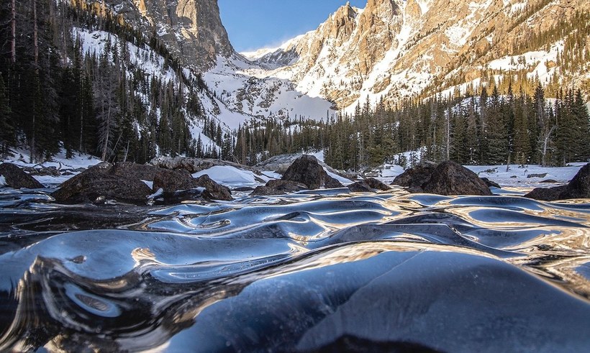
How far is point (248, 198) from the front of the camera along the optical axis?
6938 mm

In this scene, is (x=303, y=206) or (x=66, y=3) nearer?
(x=303, y=206)

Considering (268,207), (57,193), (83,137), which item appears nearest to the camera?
(268,207)

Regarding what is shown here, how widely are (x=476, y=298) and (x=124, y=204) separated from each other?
18.8 feet

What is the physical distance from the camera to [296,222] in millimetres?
3047

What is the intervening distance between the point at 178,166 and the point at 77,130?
1367 cm

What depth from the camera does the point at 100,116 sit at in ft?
85.4

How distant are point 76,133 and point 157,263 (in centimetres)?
3212

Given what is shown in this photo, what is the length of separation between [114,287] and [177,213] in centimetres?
306

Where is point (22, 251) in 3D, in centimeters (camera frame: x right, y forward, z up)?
(-117, 129, -33)

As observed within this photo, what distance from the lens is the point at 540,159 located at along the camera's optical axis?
136ft

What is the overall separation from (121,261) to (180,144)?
234 ft

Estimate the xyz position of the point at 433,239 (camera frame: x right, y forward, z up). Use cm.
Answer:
(100, 215, -46)

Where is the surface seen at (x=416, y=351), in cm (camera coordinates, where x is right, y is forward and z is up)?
(32, 78, -46)

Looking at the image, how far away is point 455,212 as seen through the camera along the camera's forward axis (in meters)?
3.65

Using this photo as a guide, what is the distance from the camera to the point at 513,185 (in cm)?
1498

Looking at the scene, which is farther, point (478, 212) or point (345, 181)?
point (345, 181)

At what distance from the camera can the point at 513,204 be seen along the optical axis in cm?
414

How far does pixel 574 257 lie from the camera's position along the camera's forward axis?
163 cm

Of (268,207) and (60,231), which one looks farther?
(268,207)

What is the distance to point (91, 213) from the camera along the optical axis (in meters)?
3.88

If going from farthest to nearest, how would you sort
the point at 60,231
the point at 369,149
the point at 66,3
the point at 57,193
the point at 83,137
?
the point at 66,3, the point at 369,149, the point at 83,137, the point at 57,193, the point at 60,231

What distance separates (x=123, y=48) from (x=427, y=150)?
241 feet
